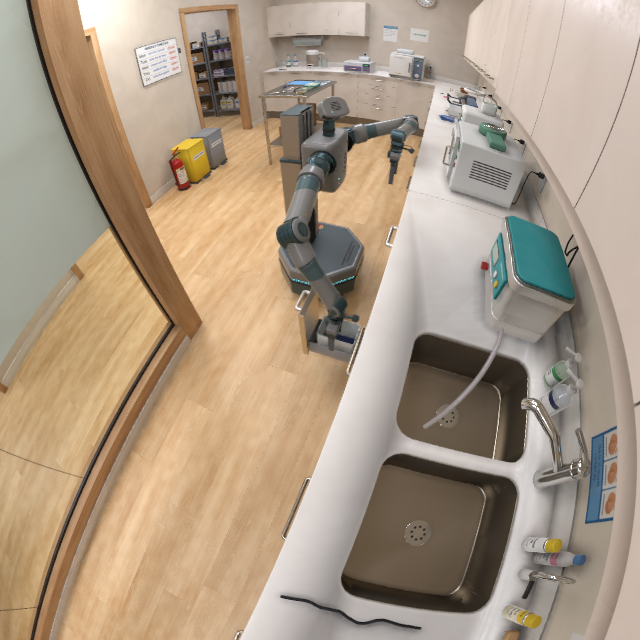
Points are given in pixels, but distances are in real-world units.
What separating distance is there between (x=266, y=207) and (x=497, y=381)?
250.0 centimetres

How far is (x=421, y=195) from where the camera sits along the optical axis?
1.227 meters

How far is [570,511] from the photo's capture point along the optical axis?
43.2 centimetres

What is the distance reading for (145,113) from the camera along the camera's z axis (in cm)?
225.2

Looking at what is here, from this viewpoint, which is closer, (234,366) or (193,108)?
(234,366)

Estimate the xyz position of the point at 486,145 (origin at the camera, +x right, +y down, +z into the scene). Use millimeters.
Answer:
(749, -785, 1046)

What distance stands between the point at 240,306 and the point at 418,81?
13.081 feet

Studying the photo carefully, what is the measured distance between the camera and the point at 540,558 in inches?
15.85

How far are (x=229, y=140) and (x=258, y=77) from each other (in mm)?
1261

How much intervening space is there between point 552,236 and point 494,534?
908 mm

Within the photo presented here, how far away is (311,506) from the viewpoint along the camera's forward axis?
1.862 ft

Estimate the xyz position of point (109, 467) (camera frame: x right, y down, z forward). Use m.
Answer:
(-1.208, 0.847, 1.279)

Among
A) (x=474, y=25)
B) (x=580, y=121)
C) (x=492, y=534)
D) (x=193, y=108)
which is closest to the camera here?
(x=580, y=121)

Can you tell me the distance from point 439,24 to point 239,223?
168.93 inches

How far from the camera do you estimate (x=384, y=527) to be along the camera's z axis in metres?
0.681

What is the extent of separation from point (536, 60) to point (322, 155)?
0.990 m

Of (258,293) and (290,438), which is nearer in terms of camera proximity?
(290,438)

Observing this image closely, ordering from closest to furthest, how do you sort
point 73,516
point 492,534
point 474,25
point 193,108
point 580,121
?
point 580,121
point 492,534
point 73,516
point 474,25
point 193,108

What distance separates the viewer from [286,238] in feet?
3.373

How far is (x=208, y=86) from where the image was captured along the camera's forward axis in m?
4.263

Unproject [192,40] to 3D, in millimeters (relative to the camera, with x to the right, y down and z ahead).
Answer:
(-2535, -5558, 3721)

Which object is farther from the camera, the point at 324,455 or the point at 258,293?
the point at 258,293

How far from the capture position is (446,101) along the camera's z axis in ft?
8.093
